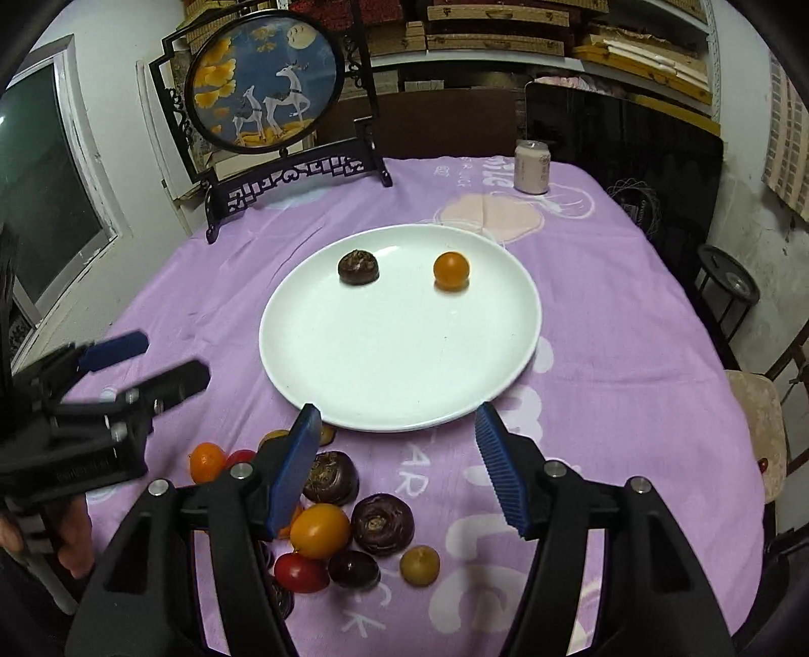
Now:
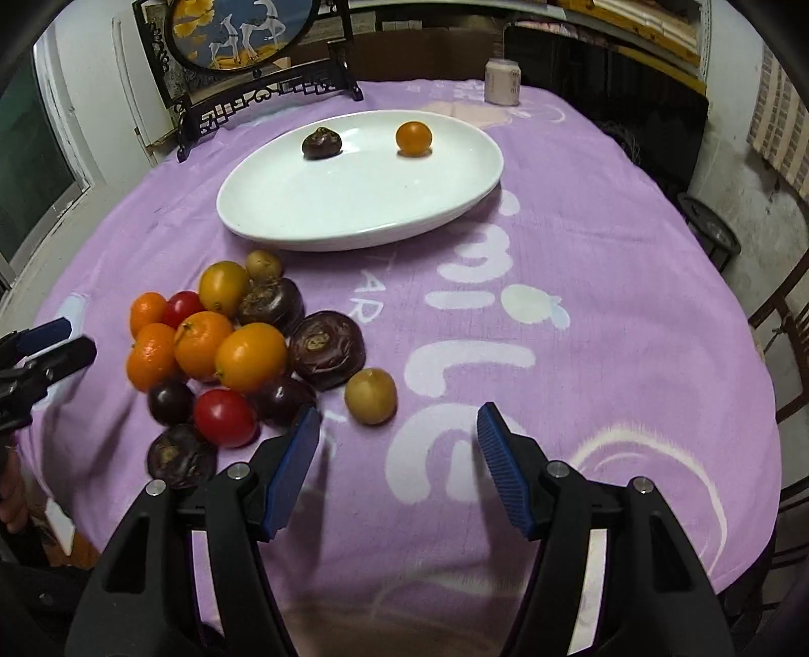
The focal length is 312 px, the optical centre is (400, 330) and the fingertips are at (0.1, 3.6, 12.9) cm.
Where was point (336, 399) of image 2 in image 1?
[391, 561]
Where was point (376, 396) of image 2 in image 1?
[425, 571]
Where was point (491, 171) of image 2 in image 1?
[530, 331]
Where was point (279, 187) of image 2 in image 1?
[318, 328]
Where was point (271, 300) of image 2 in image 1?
[332, 481]
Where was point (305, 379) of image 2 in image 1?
[366, 551]
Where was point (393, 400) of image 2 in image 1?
[437, 569]
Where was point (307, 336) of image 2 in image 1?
[367, 517]
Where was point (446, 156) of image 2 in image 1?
[484, 296]
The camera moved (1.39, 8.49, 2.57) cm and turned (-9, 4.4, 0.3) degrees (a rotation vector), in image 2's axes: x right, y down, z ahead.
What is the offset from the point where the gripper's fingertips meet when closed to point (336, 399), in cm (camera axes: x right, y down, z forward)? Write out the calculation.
Same point in image 1: (391, 561)
Lens distortion: too large to triangulate
Estimated depth ≈ 15.2 cm
Right of the camera = (x − centre x) × depth ÷ focal length = (336 − 400) × 15.2 ÷ 312 = -3.1 cm
Down from the camera = (y − centre y) × depth ÷ focal length = (399 − 330) × 15.2 ÷ 312 = 3.4 cm
From the fingertips = (right, down, depth) − fingertips = (-3.1, 3.4, 15.2) − (0.1, 3.6, 12.9) = (-3.2, -0.2, 2.3) cm
Between the fingers? no
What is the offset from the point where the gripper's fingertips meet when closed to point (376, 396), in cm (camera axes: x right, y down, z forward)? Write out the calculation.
Same point in image 1: (425, 571)
Lens distortion: too large to triangulate
Estimated depth ≈ 13.2 cm
Right of the camera = (x − centre x) × depth ÷ focal length = (376 − 400) × 13.2 ÷ 312 = -1.0 cm
Down from the camera = (y − centre y) × depth ÷ focal length = (396 − 330) × 13.2 ÷ 312 = 2.8 cm
From the fingertips = (right, down, depth) − fingertips = (-1.0, 2.8, 13.2) − (0.1, 3.6, 12.9) = (-1.1, -0.8, 0.3) cm
Between the fingers? yes
